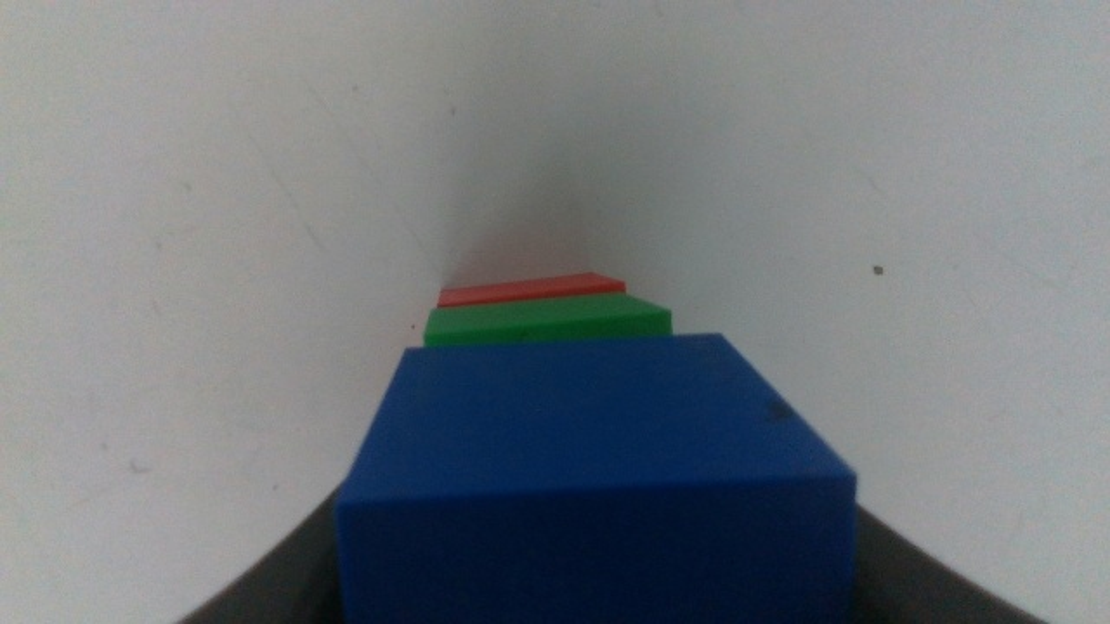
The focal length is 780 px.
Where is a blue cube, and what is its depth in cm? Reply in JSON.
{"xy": [595, 482], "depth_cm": 9.8}
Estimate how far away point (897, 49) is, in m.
0.251
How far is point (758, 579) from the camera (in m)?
0.097
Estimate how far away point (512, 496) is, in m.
0.096
